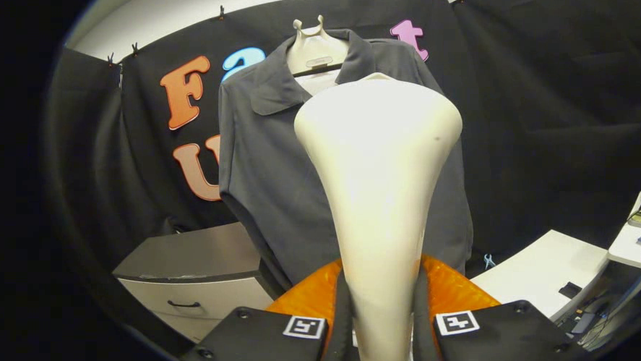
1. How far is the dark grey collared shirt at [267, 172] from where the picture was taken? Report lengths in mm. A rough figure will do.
roughly 409 mm
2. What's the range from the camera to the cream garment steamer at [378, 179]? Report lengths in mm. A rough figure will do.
roughly 104 mm
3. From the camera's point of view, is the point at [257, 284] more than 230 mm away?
yes
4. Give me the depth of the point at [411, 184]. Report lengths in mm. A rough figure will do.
roughly 103 mm
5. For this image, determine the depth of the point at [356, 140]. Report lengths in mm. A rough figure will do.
roughly 108 mm
